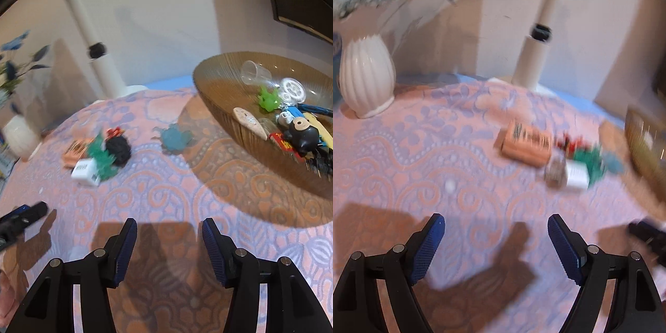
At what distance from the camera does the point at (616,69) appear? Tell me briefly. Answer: 0.298 m.
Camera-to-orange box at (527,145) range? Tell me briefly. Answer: 0.170 m.
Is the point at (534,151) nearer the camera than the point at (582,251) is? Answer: no
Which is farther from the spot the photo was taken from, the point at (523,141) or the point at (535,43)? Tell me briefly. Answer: Farther: the point at (535,43)
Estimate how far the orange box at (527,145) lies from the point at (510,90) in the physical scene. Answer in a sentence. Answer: I'd say 0.124 m.
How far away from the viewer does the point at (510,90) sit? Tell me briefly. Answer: 0.242 m from the camera.
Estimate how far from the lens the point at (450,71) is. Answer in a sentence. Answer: It's 0.313 m away.
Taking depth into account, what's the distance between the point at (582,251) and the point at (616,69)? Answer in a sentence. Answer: It's about 0.478 m.
